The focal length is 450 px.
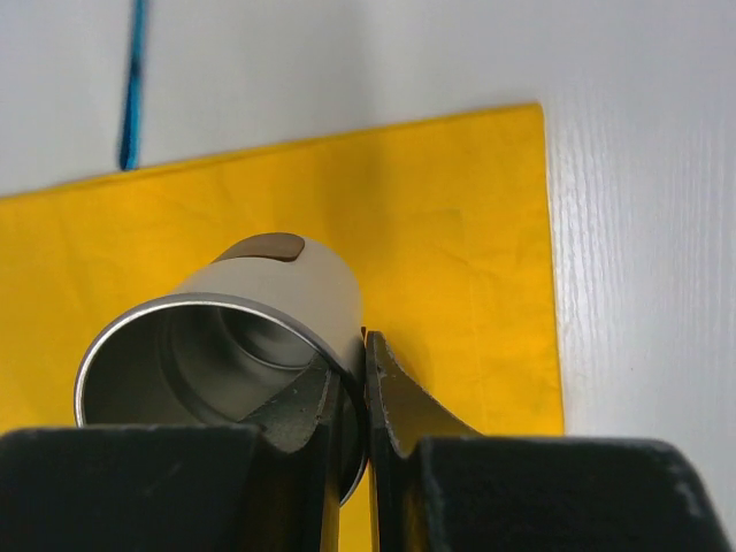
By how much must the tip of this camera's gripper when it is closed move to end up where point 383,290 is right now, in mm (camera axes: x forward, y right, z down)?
(97, 12, -14)

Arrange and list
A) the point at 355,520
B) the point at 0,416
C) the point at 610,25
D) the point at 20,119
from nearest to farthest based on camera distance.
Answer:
1. the point at 355,520
2. the point at 610,25
3. the point at 20,119
4. the point at 0,416

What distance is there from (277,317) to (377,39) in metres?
0.159

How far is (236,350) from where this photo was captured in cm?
17.5

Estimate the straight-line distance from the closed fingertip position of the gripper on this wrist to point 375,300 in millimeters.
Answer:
101

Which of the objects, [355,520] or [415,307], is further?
[415,307]

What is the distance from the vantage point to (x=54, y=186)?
0.259m

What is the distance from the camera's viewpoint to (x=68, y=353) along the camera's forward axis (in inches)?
11.74

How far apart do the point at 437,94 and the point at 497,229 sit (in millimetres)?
71

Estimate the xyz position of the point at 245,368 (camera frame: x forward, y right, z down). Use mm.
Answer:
(174, -47, 34)

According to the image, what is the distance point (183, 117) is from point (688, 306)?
27.7cm

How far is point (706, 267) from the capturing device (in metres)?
0.217

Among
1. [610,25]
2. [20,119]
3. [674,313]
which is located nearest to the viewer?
[610,25]

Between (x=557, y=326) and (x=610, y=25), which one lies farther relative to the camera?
(x=557, y=326)

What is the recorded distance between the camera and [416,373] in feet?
0.852

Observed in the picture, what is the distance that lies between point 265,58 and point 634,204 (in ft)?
0.629

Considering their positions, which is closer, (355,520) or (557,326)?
(355,520)

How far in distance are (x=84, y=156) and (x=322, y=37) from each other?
5.92 inches

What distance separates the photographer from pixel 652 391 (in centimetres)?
24.2

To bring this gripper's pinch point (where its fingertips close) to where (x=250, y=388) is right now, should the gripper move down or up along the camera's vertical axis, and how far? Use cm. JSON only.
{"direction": "down", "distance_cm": 2.1}

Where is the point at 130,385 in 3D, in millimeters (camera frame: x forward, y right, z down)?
(135, -72, 32)

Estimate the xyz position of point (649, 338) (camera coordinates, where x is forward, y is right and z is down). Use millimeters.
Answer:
(233, 147, 31)

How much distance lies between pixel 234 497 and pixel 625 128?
9.06 inches

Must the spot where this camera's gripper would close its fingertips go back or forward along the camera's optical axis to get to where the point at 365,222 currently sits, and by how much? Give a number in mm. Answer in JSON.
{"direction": "forward", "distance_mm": 87}

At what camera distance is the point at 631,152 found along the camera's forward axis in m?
0.206

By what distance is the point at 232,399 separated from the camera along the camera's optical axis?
16.5 centimetres

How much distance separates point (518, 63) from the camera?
0.663 feet
